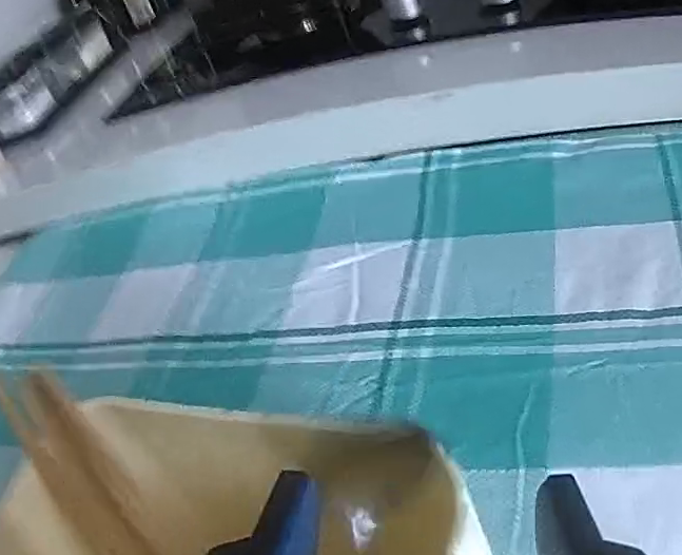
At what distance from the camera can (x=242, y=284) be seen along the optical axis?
45.5 centimetres

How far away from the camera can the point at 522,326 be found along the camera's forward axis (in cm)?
34.5

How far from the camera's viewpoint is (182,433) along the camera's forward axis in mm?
206

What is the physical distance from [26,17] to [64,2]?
0.080 meters

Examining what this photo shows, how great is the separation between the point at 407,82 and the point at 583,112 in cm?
13.8

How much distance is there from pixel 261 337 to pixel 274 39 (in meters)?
0.394

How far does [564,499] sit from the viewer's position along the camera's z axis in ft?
0.333

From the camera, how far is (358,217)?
46.3 cm

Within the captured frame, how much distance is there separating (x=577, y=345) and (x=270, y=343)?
7.28 inches

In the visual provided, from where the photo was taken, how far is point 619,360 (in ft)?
1.003

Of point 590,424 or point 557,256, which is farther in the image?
point 557,256

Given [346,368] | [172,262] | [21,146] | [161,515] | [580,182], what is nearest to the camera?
[161,515]

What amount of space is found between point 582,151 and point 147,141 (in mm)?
384

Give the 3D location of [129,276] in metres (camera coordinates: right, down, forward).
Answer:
(-0.175, -0.002, 0.517)

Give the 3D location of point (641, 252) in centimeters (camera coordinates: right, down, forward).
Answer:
(17.6, -1.6, 35.4)

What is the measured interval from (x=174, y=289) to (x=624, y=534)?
356 mm

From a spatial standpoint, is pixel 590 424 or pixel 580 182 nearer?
pixel 590 424

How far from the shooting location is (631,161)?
0.412 meters

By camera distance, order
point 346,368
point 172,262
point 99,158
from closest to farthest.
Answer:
point 346,368, point 172,262, point 99,158

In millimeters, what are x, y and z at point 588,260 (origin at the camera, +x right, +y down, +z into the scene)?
(146, -11, 364)

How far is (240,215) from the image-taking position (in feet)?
1.704

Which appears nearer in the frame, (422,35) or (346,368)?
(346,368)

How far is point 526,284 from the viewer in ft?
1.204
